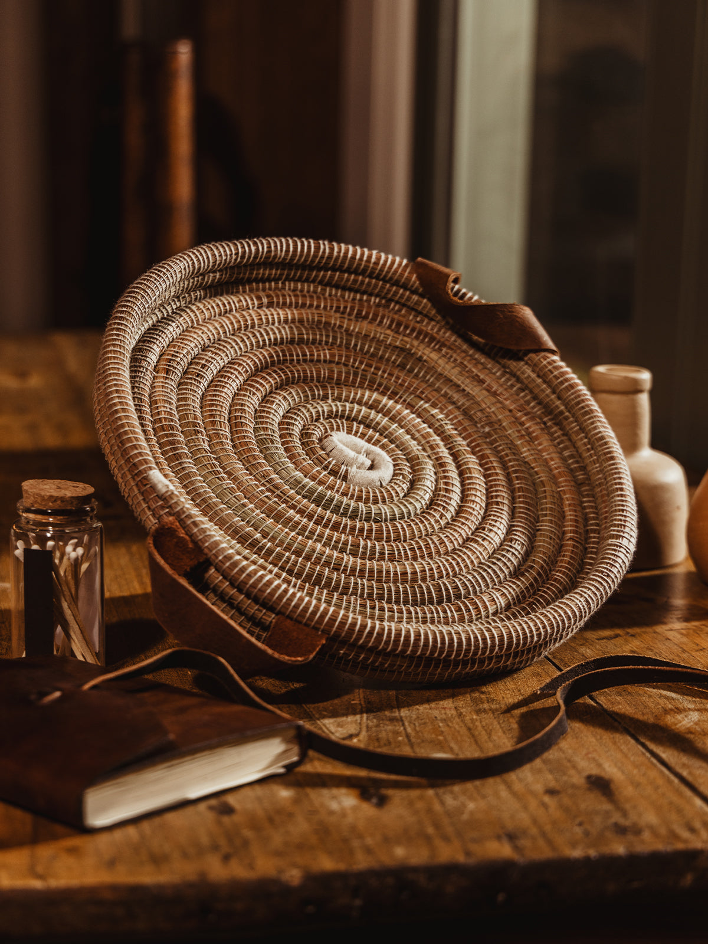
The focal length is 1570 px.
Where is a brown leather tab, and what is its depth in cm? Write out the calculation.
Position in the image: (212, 621)
Edge pixels: (149, 564), (295, 665)
Apparent size = sqrt((295 - 149)^2 + (665 - 564)^2) = 178 px
Real size ≈ 8.2 cm
Distance from the camera = focal length * real size / apparent size = 1570 * 8.2 / 178 = 72.3 cm
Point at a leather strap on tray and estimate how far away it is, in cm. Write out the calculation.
Position in the image: (481, 311)
Edge pixels: (413, 268), (556, 353)
Apparent size = sqrt((556 - 413)^2 + (353 - 268)^2) = 166 px
Real size ≈ 9.6 cm
Distance from the camera = focal length * real size / apparent size = 1570 * 9.6 / 166 = 90.8 cm
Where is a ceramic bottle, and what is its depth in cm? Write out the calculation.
Position in the image: (644, 465)
Edge pixels: (613, 363), (674, 561)
Apparent size = sqrt((674 - 613)^2 + (561 - 363)^2) = 207 px
Real size ≈ 13.0 cm
Distance from the camera = focal length * real size / apparent size = 1570 * 13.0 / 207 = 98.6 cm
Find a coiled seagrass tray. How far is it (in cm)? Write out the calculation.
Position in the image: (360, 458)
Edge pixels: (107, 330), (613, 586)
Apparent size = sqrt((613 - 107)^2 + (586 - 330)^2) = 567 px
Real size ≈ 30.1 cm
Distance from the camera = focal length * real size / apparent size = 1570 * 30.1 / 567 = 83.3 cm
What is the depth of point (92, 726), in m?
0.675
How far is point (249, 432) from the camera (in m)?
0.818
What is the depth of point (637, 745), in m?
0.753
